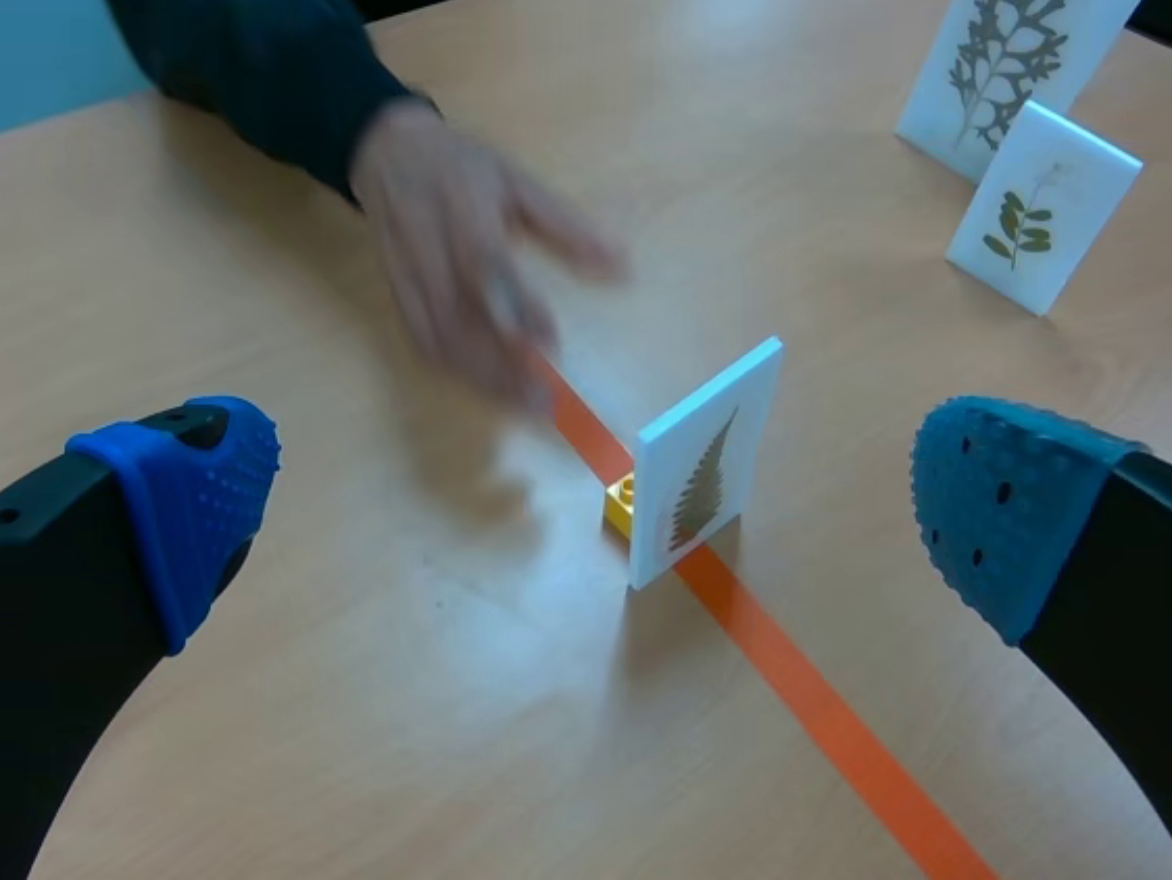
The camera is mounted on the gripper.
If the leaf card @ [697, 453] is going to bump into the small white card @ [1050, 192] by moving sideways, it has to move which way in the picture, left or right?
Right.
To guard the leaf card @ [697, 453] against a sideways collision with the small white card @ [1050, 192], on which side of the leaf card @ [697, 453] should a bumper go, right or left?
Right.
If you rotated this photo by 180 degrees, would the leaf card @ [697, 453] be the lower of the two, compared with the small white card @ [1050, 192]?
No.
